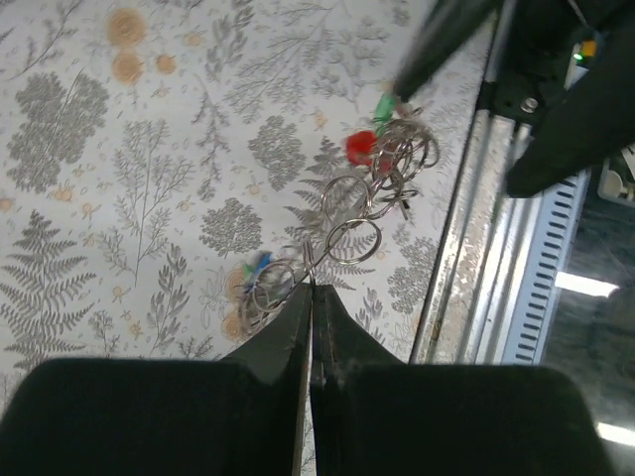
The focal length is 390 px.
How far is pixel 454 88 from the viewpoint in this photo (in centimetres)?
40.1

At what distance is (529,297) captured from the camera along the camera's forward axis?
40.0cm

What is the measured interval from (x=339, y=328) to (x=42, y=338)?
404 millimetres

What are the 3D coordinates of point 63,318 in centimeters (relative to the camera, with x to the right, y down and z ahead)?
(-25.5, 7.5, 37.9)

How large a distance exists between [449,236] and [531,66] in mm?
195

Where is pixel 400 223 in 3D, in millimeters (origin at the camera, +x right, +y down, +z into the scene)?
(82, -20, 396)

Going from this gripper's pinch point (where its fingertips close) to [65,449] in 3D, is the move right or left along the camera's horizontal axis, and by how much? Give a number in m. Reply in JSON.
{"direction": "left", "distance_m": 0.016}

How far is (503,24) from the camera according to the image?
40.2 centimetres

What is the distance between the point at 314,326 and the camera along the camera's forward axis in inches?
4.07

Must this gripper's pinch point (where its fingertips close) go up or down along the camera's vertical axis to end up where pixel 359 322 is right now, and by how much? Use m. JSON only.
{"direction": "down", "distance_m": 0.062}

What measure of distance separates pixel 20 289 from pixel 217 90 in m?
0.279

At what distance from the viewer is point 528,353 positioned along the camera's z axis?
40.0 cm

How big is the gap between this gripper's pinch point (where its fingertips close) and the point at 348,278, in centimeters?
24.6

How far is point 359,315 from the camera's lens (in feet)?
1.289

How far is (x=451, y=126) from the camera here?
40.0 centimetres

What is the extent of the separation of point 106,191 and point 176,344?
168 mm

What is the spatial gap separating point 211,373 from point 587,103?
92 millimetres

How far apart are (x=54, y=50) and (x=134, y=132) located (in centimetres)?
11.5

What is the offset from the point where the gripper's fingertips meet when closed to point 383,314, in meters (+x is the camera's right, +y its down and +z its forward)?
(0.069, 0.055, 0.245)

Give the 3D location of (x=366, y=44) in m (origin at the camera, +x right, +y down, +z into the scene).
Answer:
(0.048, -0.206, 0.397)

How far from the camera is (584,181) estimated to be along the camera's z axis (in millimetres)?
405

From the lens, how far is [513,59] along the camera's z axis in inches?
15.57
